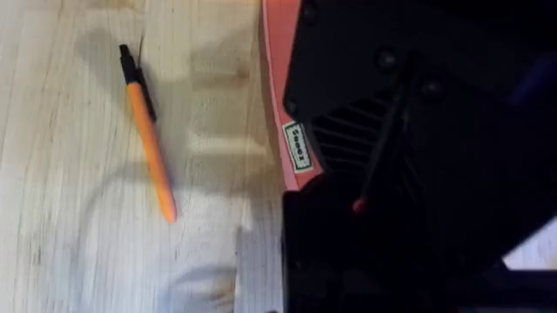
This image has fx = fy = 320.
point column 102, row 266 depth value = 24.0 centimetres
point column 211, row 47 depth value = 26.8 centimetres
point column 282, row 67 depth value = 22.8 centimetres
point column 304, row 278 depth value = 9.5 centimetres
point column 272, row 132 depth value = 26.5 centimetres
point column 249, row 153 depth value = 26.1 centimetres
